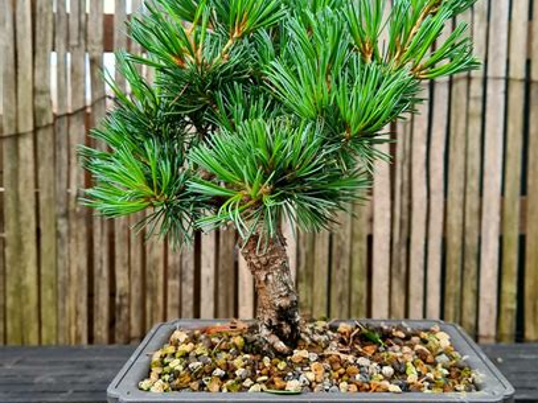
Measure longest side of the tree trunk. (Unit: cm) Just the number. 6.7
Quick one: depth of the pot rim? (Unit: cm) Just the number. 50.6
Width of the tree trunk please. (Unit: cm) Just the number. 2.2
